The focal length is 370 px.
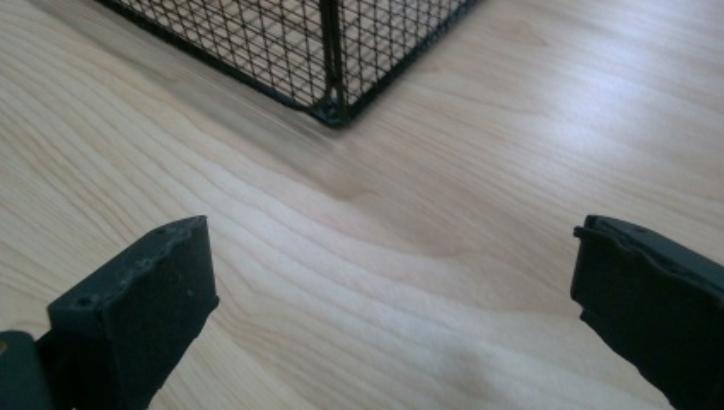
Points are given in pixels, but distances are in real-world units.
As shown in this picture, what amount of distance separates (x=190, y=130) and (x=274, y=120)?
1.72 inches

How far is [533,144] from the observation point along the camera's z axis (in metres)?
0.188

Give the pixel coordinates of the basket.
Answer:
[330,106]

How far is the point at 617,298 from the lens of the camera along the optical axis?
0.245ft

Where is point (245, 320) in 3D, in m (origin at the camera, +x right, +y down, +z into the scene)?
(-0.044, 0.044, 0.141)

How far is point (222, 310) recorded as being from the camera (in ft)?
0.469

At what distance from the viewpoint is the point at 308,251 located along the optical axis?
15.6cm

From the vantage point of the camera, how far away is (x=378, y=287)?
14.8 cm

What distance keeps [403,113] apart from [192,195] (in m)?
0.114

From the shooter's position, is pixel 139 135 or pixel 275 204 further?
pixel 139 135

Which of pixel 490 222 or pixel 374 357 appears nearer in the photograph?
pixel 374 357

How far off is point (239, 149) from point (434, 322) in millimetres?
123

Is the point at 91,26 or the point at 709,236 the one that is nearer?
the point at 709,236

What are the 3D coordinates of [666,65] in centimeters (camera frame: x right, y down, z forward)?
(18.2, -8.3, 21.9)

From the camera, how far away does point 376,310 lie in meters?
0.143

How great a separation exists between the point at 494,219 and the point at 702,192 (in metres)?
0.101

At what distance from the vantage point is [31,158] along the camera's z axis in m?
0.184

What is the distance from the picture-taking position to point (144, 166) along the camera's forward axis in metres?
0.181
